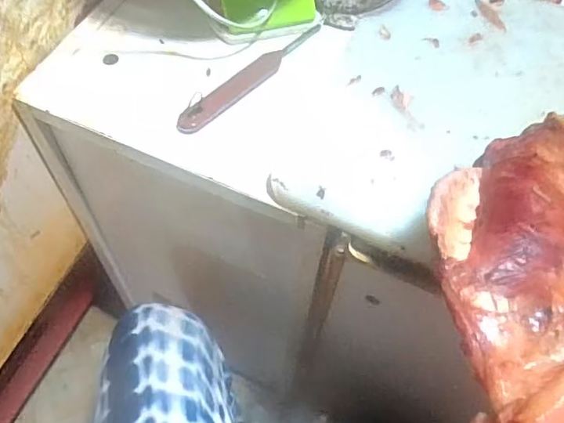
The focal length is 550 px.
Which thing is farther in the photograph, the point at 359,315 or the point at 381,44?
the point at 359,315

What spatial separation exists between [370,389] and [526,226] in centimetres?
42.3

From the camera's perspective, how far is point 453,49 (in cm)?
50.7

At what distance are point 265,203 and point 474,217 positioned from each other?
18.1cm

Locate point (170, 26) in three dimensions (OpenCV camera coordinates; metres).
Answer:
(-0.110, -0.183, 0.542)

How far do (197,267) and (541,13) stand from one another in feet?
1.487

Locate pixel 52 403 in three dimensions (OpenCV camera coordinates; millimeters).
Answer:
(-422, 351, 1004)

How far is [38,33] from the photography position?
505 mm

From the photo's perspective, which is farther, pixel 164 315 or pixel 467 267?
pixel 164 315

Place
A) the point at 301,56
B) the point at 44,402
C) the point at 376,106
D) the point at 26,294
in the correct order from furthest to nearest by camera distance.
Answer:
the point at 44,402, the point at 26,294, the point at 301,56, the point at 376,106

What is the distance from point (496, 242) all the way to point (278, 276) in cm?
28.3

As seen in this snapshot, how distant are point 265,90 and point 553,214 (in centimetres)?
27.7

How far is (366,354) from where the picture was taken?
64.8cm

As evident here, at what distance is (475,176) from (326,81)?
0.679 feet

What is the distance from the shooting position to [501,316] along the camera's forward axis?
27.0 centimetres

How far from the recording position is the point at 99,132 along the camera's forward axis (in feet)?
1.517

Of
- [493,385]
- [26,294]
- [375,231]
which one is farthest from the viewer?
[26,294]

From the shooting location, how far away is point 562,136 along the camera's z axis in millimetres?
342

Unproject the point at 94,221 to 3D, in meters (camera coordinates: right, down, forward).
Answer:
(-0.236, 0.012, 0.689)

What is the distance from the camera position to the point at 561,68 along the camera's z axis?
0.501 meters

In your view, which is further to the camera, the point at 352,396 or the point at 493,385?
the point at 352,396

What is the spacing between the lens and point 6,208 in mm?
551

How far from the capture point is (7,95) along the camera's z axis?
49.7 centimetres
